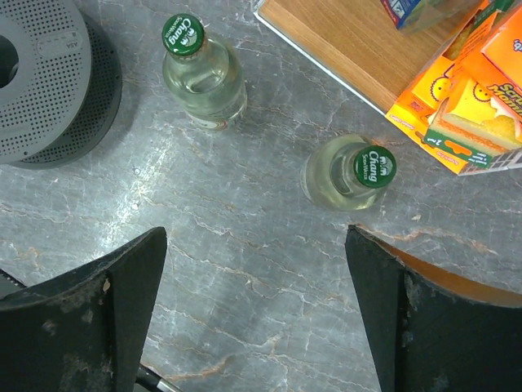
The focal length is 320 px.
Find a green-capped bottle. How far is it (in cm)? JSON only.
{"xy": [201, 67], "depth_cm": 22.3}
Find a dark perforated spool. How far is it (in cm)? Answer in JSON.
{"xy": [90, 126], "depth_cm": 36.4}
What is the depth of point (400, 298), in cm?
9.5
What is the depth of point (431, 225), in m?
0.363
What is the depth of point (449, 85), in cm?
30.8
